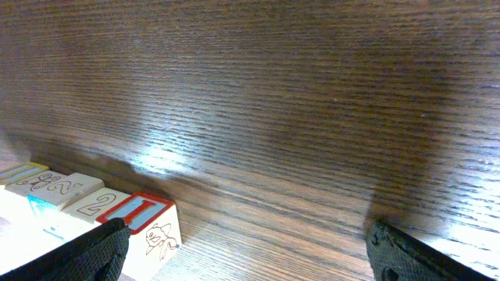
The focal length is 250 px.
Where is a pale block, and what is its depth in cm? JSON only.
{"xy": [148, 211], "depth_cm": 13.4}
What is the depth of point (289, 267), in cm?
12.3
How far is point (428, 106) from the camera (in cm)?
7.8
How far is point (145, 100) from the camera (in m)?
0.128
